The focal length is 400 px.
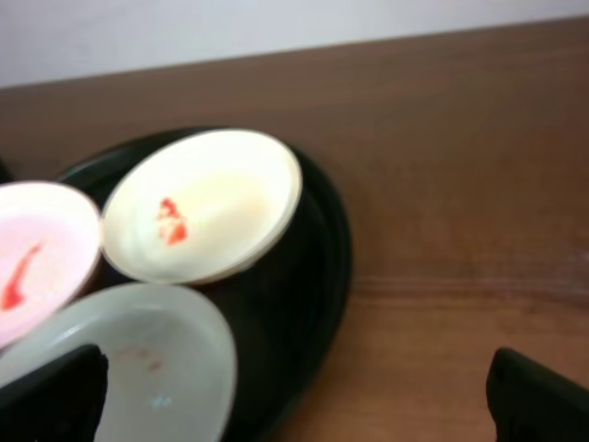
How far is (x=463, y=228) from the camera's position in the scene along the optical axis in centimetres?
31.2

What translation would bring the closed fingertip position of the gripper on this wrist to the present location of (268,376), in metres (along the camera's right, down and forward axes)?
(-0.017, 0.067, 0.165)

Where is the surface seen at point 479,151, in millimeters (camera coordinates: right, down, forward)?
(171, -64, 367)

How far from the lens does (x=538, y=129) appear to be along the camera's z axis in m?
0.373

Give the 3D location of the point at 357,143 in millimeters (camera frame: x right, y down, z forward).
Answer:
(65, -80, 409)

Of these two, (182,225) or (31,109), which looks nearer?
(182,225)

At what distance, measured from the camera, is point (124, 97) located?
57.8 cm

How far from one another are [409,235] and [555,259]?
10.2 centimetres

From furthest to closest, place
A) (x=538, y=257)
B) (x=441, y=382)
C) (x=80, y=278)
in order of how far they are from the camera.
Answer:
(x=80, y=278)
(x=538, y=257)
(x=441, y=382)

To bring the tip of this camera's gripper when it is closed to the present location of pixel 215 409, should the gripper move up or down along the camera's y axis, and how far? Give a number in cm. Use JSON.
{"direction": "down", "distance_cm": 8.3}

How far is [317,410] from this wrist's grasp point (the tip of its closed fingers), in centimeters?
16.8

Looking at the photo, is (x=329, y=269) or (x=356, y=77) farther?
(x=356, y=77)

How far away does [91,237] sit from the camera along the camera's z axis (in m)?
0.360

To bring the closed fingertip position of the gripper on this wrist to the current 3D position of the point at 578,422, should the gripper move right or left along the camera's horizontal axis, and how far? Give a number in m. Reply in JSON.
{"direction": "right", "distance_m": 0.047}

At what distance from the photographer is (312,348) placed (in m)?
0.259

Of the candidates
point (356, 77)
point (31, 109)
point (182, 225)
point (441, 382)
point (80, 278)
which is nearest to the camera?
point (441, 382)

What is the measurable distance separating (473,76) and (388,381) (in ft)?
1.201

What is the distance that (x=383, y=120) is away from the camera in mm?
428

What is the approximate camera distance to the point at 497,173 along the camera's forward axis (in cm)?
34.5

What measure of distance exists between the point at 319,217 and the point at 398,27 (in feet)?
1.177

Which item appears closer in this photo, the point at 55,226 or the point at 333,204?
the point at 333,204

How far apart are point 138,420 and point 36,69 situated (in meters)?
0.649

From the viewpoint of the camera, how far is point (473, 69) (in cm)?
46.4

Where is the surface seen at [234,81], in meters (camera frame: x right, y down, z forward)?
(-0.082, -0.193, 0.549)

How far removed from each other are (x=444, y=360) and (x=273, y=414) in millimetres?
111

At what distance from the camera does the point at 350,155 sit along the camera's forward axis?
397 mm

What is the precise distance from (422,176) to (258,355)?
0.212m
